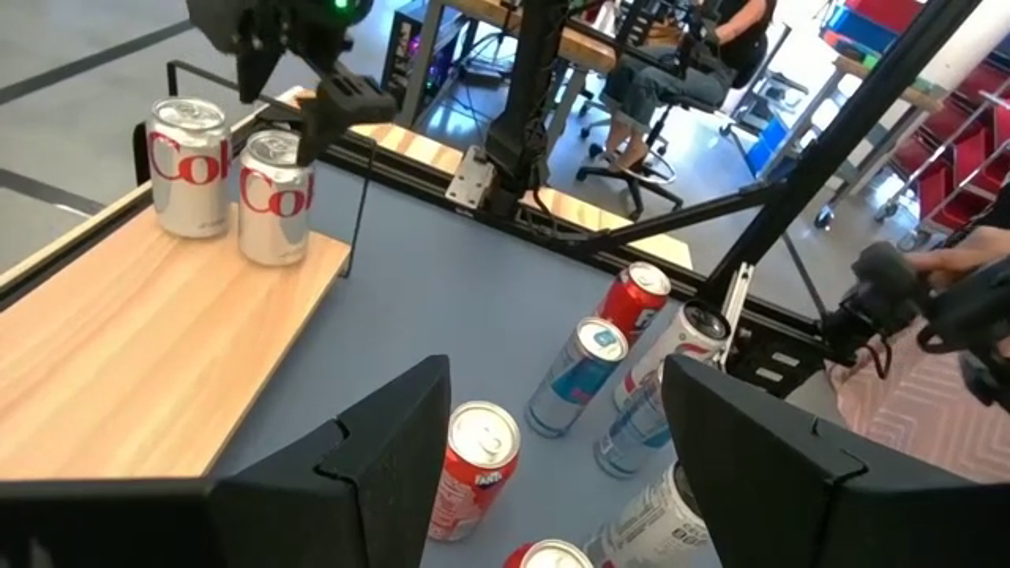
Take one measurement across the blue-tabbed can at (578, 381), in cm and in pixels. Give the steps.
True size ≈ 4.9 cm
Edge pixels: (554, 363), (594, 393)
Apparent size = √((594 - 554)² + (393 - 363)²) = 50 px
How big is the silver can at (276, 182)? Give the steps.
True size ≈ 13.5 cm
Edge pixels: (273, 265), (278, 130)
Apparent size = √((278 - 273)² + (265 - 130)²) = 135 px
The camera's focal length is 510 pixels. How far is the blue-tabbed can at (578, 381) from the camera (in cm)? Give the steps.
Depth = focal length × true size / apparent size = 510 × 4.9 / 50 = 50.0 cm
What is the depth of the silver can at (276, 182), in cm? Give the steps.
Depth = focal length × true size / apparent size = 510 × 13.5 / 135 = 51.0 cm
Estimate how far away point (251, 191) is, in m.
0.48
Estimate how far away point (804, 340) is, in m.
0.87
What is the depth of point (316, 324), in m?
0.55
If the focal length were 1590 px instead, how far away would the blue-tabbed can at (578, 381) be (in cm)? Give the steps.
Depth = focal length × true size / apparent size = 1590 × 4.9 / 50 = 155.8 cm
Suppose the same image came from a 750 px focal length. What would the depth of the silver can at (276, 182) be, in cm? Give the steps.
Depth = focal length × true size / apparent size = 750 × 13.5 / 135 = 75.0 cm
